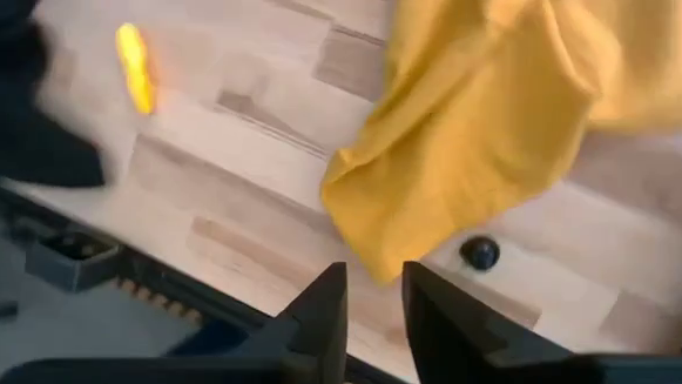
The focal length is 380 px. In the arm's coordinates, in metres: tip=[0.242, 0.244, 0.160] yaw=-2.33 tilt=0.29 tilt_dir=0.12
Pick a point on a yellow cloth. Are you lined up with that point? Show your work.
Yellow cloth: at (517, 72)
Spot straight below the gripper: (410, 203)
Gap right in the picture: about 0.063 m
Gap up in the picture: about 0.085 m
Picture right, in the arm's axes = (cos(yaw), sin(yaw)) = (cos(-2.33), sin(-2.33)) = (-0.688, -0.725)
Picture up, in the arm's axes = (-sin(yaw), cos(yaw)) = (0.725, -0.688)
Move = gap right * picture right + gap up * picture up = 0.063 * (-0.688, -0.725) + 0.085 * (0.725, -0.688) = (0.018, -0.104) m
Target = tip + move = (0.242, 0.244) + (0.018, -0.104) = (0.260, 0.140) m
Length of the move = sqrt(0.018^2 + (-0.104)^2) = 0.106 m
Lined up (within 0.02 m)? 0.106 >= 0.02, so no
